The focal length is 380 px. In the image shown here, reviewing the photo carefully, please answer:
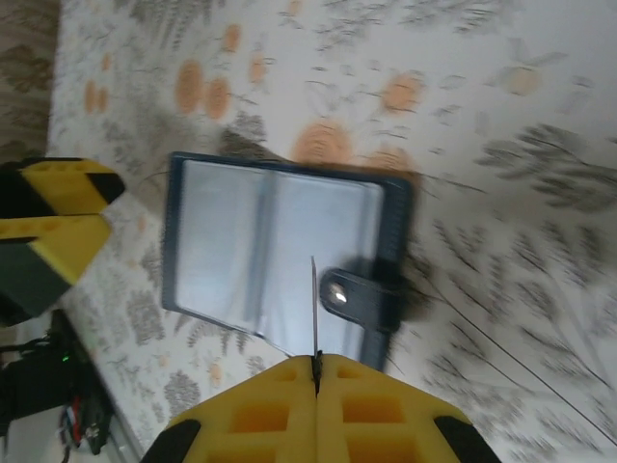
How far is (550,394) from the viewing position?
12.9 centimetres

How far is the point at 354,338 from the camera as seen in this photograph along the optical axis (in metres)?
0.174

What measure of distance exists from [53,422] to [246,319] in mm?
502

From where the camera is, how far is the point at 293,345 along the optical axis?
199mm

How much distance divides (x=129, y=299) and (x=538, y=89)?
36.0cm

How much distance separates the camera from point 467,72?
0.479ft

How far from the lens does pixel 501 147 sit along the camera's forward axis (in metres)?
0.138

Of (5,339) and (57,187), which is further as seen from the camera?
(5,339)

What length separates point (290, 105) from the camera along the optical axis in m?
0.211

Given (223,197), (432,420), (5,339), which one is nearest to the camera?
(432,420)

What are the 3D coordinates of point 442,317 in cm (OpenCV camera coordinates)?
(5.4, 3.6, 15.5)

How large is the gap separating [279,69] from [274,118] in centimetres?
2.7

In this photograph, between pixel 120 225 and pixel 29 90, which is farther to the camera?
pixel 29 90

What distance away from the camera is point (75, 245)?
21.4 cm

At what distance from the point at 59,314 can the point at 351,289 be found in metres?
0.493

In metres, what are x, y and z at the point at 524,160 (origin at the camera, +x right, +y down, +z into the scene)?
(0.076, -0.025, 0.133)

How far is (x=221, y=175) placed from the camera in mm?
221
